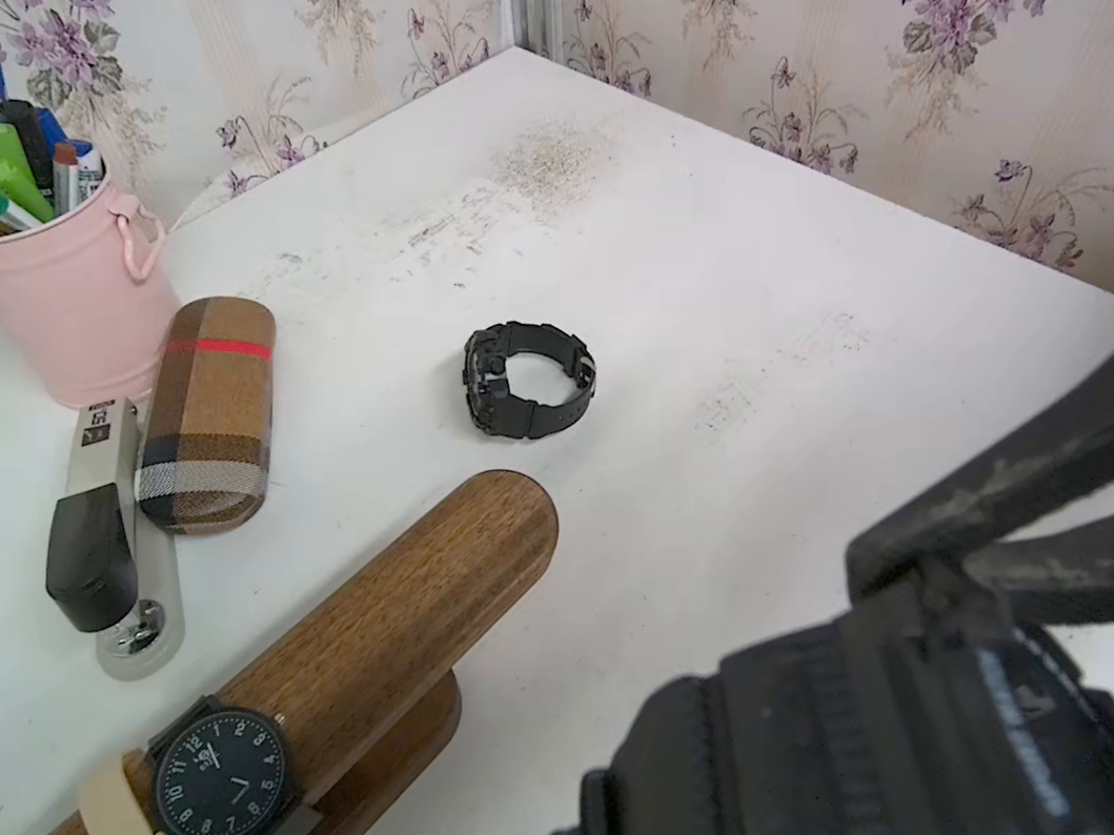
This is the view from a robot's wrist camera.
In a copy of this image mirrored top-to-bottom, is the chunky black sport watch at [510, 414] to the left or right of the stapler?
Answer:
Right
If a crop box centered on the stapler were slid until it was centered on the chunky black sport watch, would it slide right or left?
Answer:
Right
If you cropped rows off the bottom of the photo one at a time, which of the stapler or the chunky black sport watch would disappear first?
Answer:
The stapler
